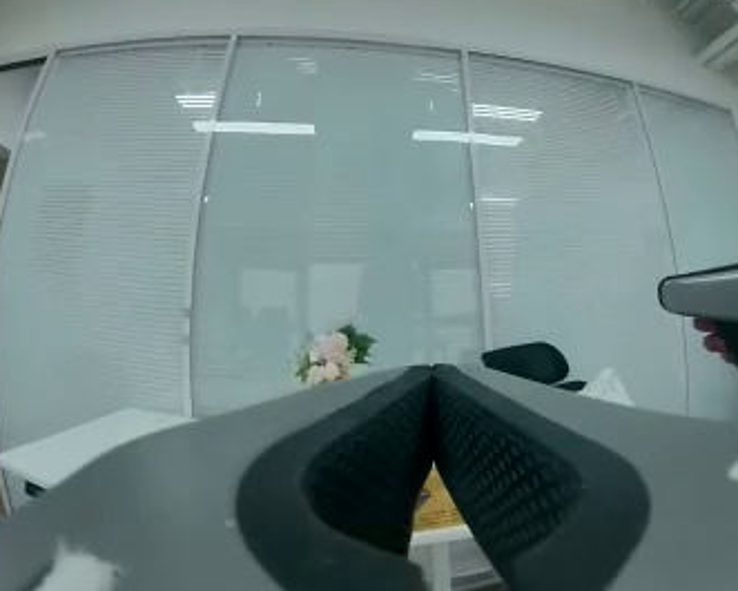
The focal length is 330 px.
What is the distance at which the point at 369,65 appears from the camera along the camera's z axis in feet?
4.170

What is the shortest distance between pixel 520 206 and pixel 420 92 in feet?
2.223

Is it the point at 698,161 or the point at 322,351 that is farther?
the point at 698,161

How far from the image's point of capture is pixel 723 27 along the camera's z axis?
118.2 centimetres

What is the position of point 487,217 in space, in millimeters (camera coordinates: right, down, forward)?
(473, -304, 1270)

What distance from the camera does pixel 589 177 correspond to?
129.1 centimetres

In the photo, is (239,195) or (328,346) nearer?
(328,346)

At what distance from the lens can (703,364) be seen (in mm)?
1302

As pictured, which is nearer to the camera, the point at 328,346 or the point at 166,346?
the point at 328,346

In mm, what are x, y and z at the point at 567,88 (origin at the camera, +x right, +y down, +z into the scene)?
(1006, -1038, 1299)

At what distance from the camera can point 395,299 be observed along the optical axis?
1.254 metres

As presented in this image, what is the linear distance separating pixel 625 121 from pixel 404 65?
4.131ft

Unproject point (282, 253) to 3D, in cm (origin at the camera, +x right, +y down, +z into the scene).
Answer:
(-32.0, -14.7, 124.4)

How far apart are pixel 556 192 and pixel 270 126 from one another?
1.270 meters

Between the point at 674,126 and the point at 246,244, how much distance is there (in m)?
2.400

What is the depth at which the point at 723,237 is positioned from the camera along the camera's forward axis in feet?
4.297

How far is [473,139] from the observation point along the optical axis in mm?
1278

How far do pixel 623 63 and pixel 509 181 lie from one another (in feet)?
4.155

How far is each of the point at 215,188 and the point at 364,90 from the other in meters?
0.737

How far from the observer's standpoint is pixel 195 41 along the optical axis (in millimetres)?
1242

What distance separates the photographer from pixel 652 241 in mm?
1294
